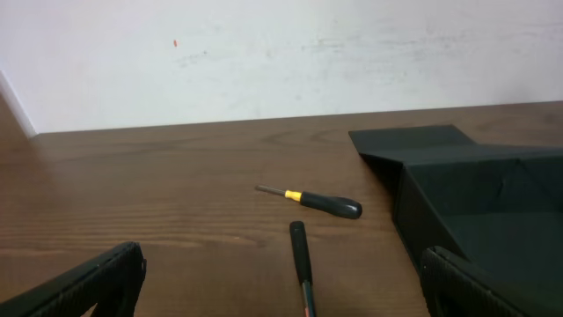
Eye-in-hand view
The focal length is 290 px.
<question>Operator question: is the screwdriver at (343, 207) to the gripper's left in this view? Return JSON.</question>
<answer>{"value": false}</answer>
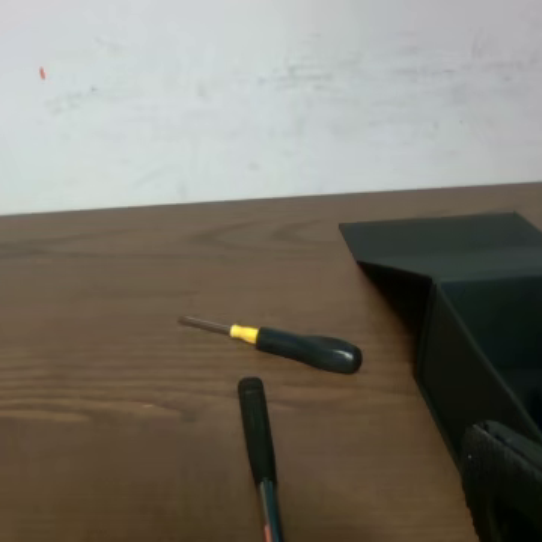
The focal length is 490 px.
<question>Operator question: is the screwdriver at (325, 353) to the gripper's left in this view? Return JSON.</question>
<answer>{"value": false}</answer>
